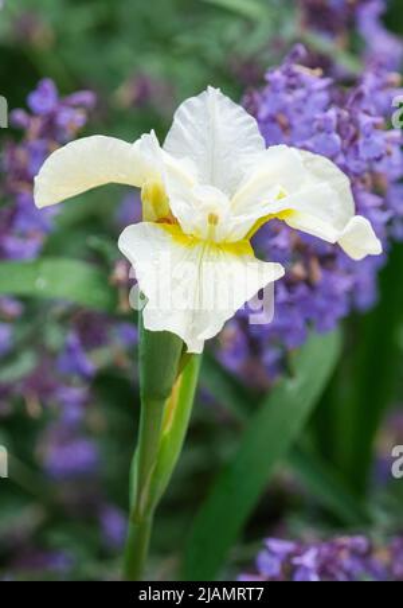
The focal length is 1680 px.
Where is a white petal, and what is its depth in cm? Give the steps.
Position in the image: (191, 281)
Edge pixels: (121, 250), (247, 300)
Apparent size = sqrt((247 - 121)**2 + (300 - 250)**2) = 136 px
True size ~ 3.3 cm
Distance from the camera = focal length * true size / apparent size = 1680 * 3.3 / 136 = 40.8 cm
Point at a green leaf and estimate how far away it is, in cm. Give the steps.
Position in the image: (257, 459)
Edge pixels: (187, 577), (335, 332)
Apparent size = sqrt((335 - 187)**2 + (577 - 332)**2) = 286 px
True size ~ 8.9 cm
Distance from the camera = focal length * true size / apparent size = 1680 * 8.9 / 286 = 52.3 cm
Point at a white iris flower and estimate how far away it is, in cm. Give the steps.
Position in the image: (207, 209)
Edge pixels: (35, 187), (374, 233)
Apparent size = sqrt((374 - 35)**2 + (233 - 187)**2) = 342 px
True size ~ 8.5 cm
Distance from the camera = focal length * true size / apparent size = 1680 * 8.5 / 342 = 41.8 cm
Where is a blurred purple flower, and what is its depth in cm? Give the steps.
Position in the image: (319, 561)
Edge pixels: (239, 576), (382, 561)
Apparent size = sqrt((382 - 239)**2 + (576 - 561)**2) = 144 px
True size ~ 4.2 cm
Distance from the camera = focal length * true size / apparent size = 1680 * 4.2 / 144 = 49.0 cm
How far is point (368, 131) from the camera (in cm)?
48.3
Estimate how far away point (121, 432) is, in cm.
66.1
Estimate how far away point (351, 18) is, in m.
0.602
